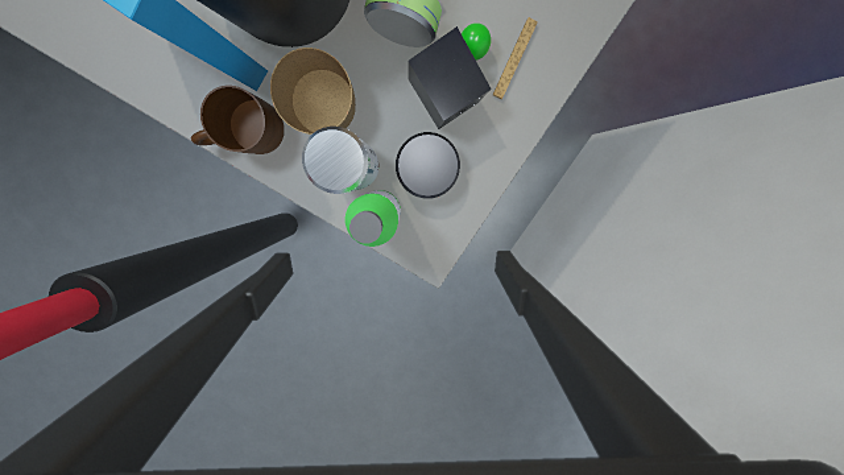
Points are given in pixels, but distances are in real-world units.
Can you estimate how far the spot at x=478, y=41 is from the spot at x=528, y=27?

about 0.08 metres

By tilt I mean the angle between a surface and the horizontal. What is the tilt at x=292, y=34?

about 83°

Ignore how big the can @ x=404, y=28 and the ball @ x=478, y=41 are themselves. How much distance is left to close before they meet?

about 0.03 metres

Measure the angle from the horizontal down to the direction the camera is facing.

about 78°

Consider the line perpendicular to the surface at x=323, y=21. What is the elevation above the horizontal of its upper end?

about 7°

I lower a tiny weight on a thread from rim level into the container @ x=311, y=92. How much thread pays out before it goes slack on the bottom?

about 0.05 metres

